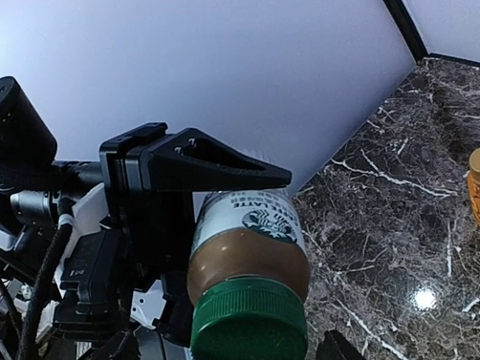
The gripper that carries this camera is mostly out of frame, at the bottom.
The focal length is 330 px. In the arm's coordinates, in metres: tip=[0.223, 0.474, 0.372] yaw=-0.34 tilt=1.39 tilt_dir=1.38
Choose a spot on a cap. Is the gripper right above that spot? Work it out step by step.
Cap: at (249, 331)
Where the gripper would land: (229, 348)
Error right in the picture ≈ 0.007 m
Error up in the picture ≈ 0.004 m
Picture right, in the arm's axes = (cos(yaw), sin(yaw)) = (cos(-0.34), sin(-0.34)) = (0.943, -0.333)
Picture up, in the arm's axes = (-sin(yaw), cos(yaw)) = (0.333, 0.943)
Move = error right * picture right + error up * picture up = 0.007 * (0.943, -0.333) + 0.004 * (0.333, 0.943) = (0.008, 0.001) m
Goal = tip + move = (0.223, 0.474) + (0.008, 0.001) = (0.231, 0.475) m
Length of the move = sqrt(0.008^2 + 0.001^2) = 0.008 m
Lined up (within 0.02 m)? 0.008 < 0.02, so yes
